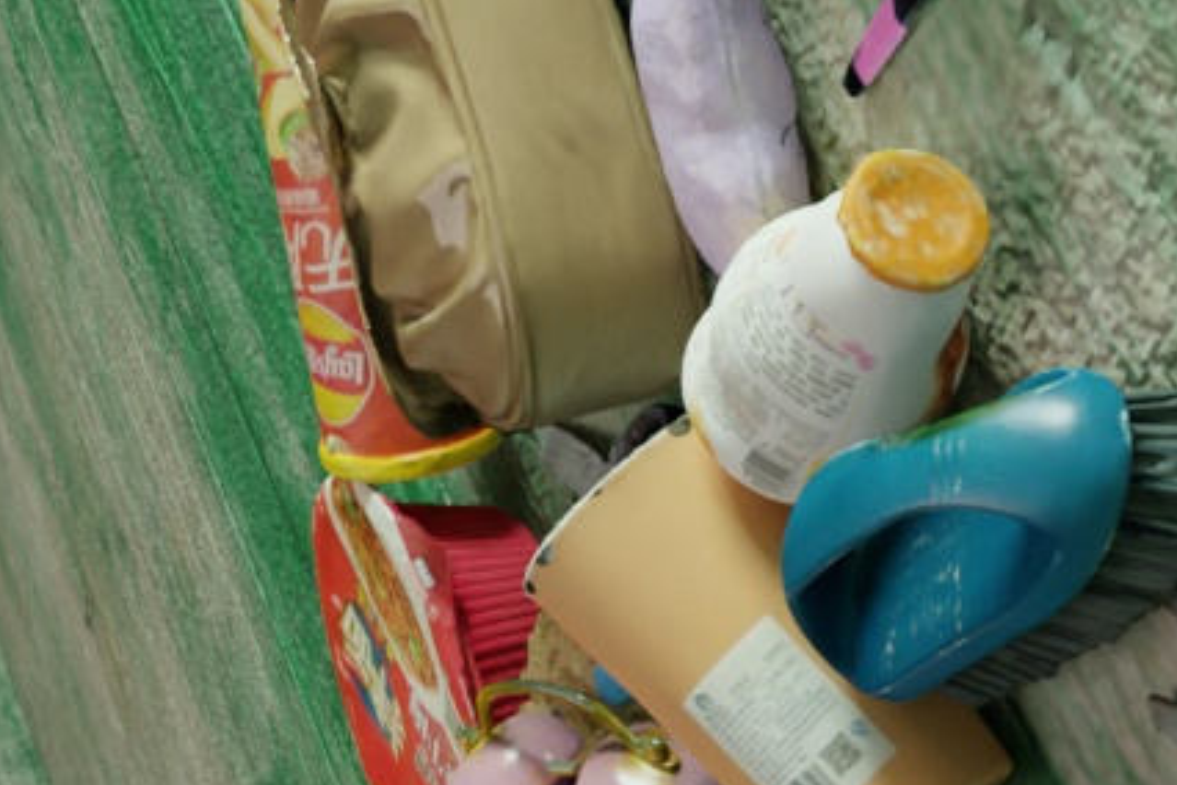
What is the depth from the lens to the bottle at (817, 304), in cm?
61.2
